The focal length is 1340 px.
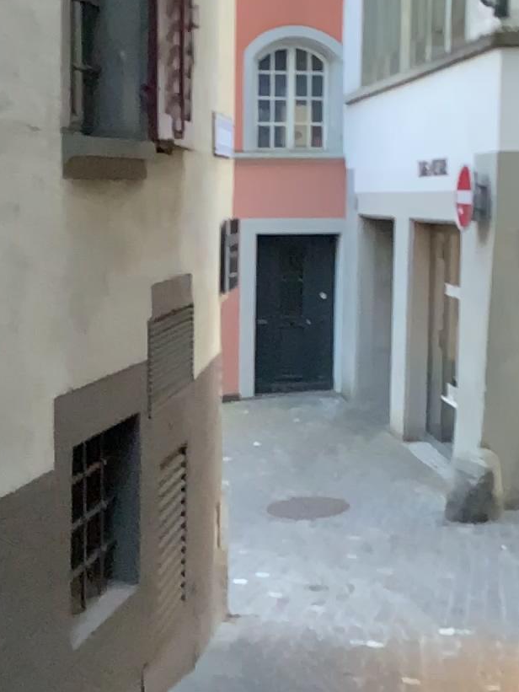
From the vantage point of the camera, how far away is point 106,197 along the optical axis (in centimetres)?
477

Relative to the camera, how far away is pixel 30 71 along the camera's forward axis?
3.89 meters

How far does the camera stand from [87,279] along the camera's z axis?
15.3 feet

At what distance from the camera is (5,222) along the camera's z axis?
12.1 ft

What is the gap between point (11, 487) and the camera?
12.8 feet
